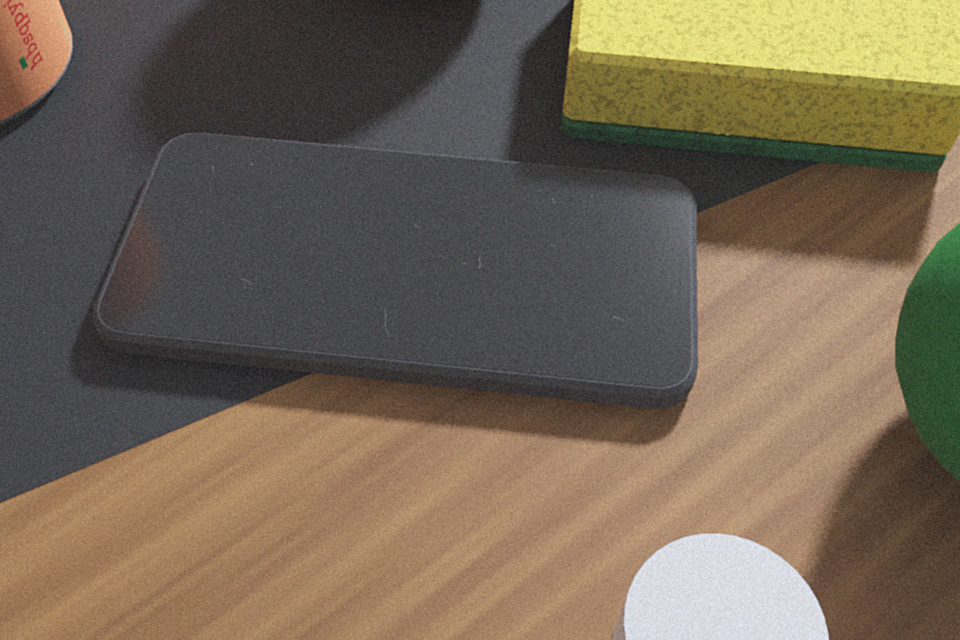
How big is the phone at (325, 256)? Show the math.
Real span ≈ 14.3 cm
Edges: (123, 235), (696, 296)
Span in pixels = √((696 - 123)² + (296 - 235)²) = 576 px
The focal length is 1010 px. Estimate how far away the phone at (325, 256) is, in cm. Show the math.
Depth = focal length · real span / span in pixels = 1010 · 14.3 / 576 = 25.1 cm
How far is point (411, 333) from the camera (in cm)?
23.8
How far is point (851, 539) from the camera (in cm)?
21.9
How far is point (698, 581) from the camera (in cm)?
18.9
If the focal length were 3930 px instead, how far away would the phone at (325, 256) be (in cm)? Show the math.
Depth = focal length · real span / span in pixels = 3930 · 14.3 / 576 = 97.6 cm
